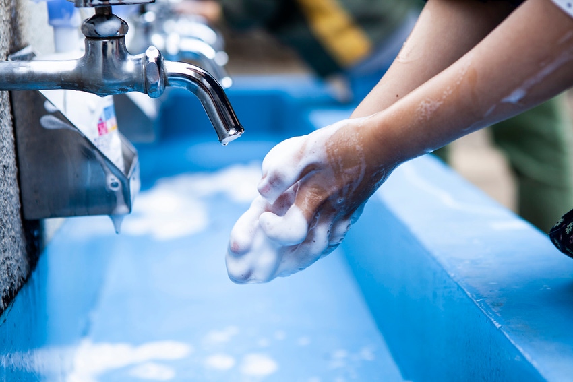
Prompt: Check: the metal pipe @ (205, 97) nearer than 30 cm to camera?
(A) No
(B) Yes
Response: A

